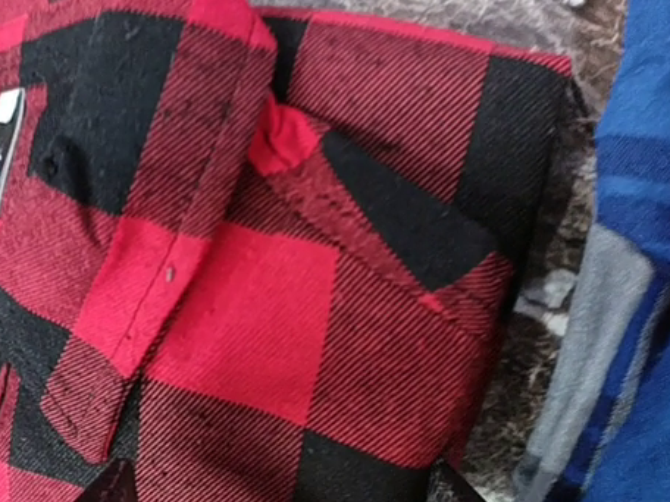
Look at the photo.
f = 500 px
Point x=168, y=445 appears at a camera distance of 4.0 inches.
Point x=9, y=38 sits 4.5 inches from the camera.
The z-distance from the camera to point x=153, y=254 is 3.8 inches.
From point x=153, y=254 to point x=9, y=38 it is 3.4 inches.
